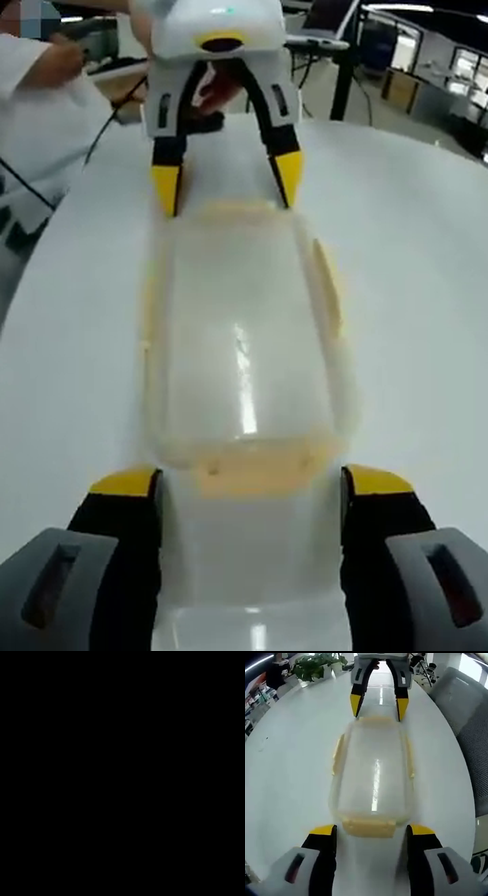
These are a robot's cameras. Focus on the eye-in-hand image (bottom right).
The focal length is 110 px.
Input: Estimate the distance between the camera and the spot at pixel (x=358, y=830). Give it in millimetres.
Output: 119
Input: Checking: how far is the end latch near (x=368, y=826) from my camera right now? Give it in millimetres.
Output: 118
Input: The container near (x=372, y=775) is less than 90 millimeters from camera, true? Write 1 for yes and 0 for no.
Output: 0
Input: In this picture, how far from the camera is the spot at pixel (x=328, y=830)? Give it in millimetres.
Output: 92
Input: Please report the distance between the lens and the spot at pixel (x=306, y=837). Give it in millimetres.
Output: 122
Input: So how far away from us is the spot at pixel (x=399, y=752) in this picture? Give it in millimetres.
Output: 162
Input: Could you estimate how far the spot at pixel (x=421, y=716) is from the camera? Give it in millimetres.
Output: 199
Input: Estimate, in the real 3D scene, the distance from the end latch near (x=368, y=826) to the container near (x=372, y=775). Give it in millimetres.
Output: 70
